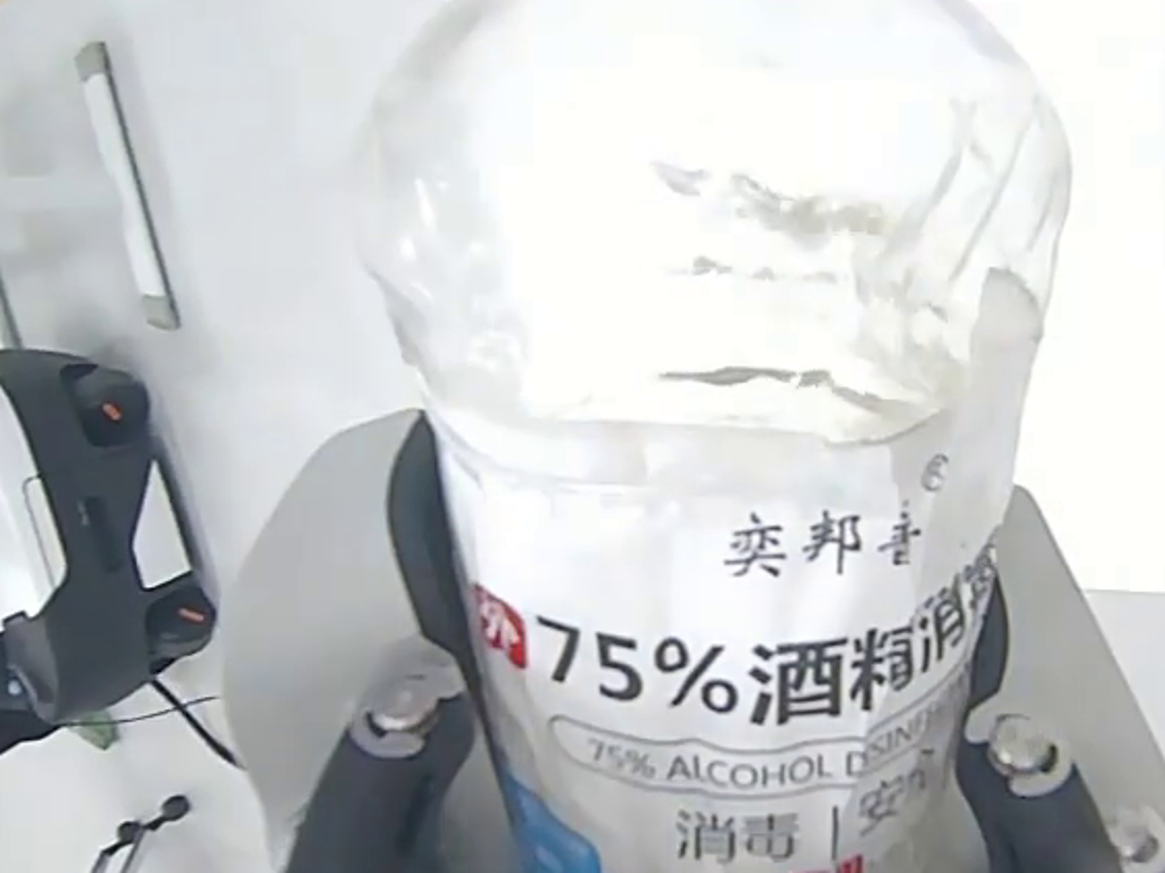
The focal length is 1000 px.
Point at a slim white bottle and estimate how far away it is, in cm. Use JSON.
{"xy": [714, 205], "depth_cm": 7.3}
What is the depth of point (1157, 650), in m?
0.94
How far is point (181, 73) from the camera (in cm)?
153.5
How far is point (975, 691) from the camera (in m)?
0.10
